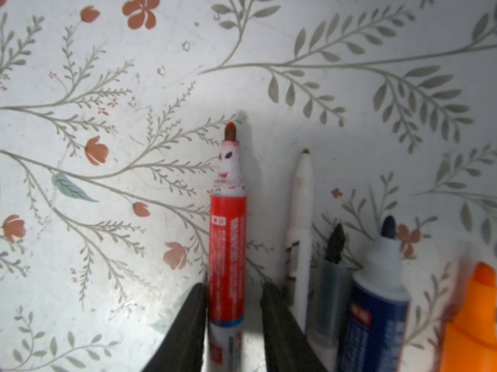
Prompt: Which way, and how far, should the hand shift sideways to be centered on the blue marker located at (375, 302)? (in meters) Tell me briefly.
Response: 0.050 m to the right, approximately.

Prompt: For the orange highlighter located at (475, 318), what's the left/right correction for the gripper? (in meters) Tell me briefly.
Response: Around 0.090 m to the right.

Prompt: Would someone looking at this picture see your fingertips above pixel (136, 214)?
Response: No.

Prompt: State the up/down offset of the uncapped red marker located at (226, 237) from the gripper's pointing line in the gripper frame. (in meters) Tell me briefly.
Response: 0.031 m up in the wrist view.

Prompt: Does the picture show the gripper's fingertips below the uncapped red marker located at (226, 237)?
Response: Yes.

